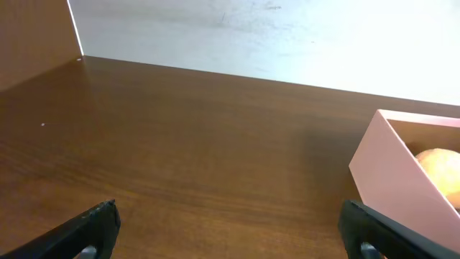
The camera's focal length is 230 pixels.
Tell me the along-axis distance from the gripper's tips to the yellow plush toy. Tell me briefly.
About 14.7 centimeters along the axis.
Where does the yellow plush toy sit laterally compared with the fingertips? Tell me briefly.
Around 23.4 centimeters right.
